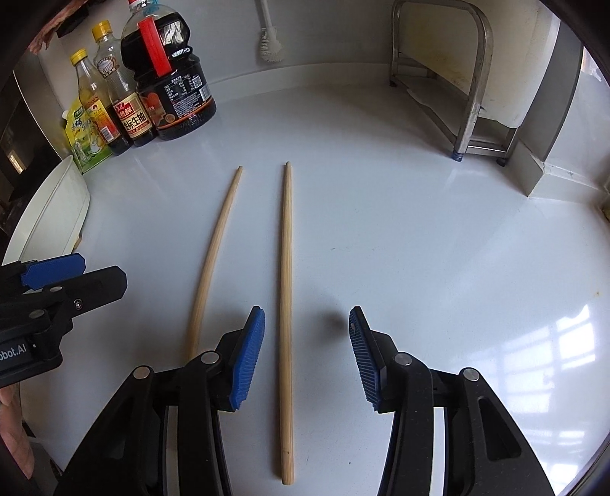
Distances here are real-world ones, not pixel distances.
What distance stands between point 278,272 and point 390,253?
75 millimetres

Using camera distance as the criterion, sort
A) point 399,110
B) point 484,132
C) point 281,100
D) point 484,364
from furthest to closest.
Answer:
point 281,100 > point 399,110 > point 484,132 > point 484,364

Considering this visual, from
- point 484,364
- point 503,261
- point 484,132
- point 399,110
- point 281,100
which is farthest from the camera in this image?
point 281,100

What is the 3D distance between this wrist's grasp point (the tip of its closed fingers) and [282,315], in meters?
0.02

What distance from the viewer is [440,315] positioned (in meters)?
0.12

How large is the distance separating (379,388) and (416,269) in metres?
0.09

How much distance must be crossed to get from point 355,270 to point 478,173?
17.4cm

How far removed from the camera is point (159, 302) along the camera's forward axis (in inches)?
5.83

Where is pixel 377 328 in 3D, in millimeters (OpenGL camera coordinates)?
(41, -39, -126)

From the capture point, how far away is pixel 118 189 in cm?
23.8

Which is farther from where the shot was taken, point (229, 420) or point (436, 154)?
point (436, 154)

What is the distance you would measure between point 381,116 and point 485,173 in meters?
0.14

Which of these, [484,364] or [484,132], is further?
[484,132]

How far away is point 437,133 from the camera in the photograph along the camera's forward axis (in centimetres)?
21.2

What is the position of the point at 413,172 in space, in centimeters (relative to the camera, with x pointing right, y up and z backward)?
(9.6, 7.7, -18.3)

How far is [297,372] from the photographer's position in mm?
118

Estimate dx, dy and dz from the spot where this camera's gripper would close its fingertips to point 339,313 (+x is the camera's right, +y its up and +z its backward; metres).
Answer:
(0.019, 0.005, -0.003)

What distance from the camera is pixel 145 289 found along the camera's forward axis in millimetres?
155

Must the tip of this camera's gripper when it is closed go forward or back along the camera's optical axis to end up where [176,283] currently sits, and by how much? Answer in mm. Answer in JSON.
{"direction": "forward", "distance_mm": 25}

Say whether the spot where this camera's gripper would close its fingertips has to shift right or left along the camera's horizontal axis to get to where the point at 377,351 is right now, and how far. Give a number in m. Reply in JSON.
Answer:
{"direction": "right", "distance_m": 0.026}

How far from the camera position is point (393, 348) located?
81 mm

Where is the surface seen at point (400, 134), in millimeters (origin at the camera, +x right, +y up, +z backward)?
(102, 136, -214)

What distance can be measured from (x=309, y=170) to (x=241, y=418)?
193 mm

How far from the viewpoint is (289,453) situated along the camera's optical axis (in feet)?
0.31

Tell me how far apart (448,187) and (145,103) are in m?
0.38

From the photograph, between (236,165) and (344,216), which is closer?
(344,216)

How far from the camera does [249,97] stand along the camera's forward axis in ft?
1.01
